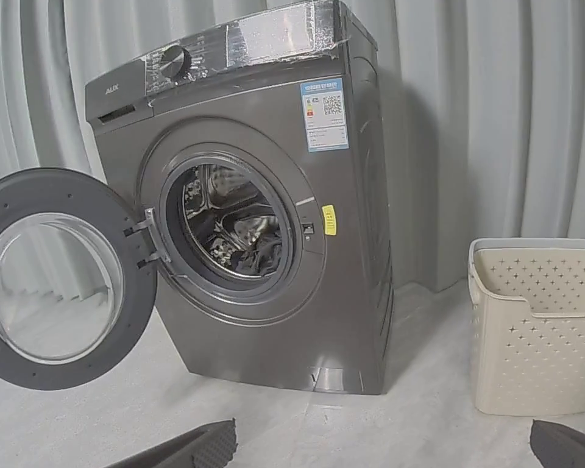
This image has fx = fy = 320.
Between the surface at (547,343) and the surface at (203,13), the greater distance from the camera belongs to the surface at (203,13).
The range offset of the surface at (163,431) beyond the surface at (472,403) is 16cm.
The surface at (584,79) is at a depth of 67cm.
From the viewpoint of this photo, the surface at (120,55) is 119cm away.
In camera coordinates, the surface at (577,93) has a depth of 68cm.
